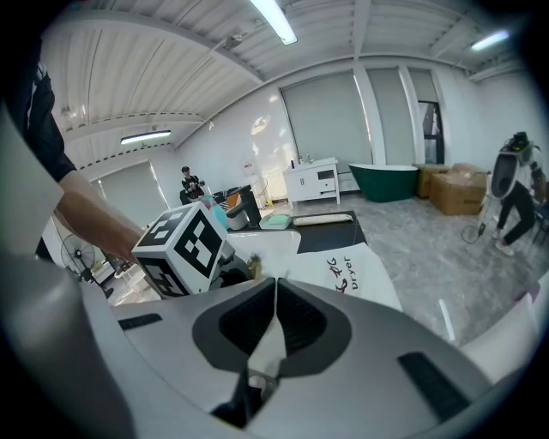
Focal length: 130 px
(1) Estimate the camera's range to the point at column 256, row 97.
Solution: 2.243 metres.
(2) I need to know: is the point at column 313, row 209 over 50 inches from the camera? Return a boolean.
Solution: True
